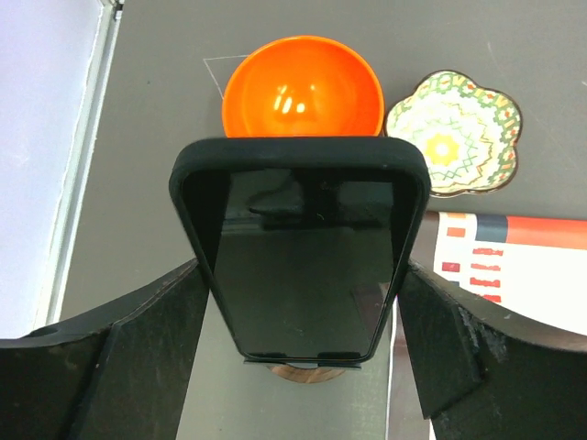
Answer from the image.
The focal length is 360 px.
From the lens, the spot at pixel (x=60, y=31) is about 33 centimetres away.
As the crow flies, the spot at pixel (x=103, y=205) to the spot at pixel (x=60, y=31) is 17 centimetres.
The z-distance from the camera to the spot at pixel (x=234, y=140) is 9 centimetres.
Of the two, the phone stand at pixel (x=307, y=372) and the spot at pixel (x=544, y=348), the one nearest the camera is the spot at pixel (x=544, y=348).
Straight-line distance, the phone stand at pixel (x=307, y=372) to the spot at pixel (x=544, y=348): 23 centimetres.
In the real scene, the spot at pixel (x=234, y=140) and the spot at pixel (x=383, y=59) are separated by 28 centimetres, point to point.
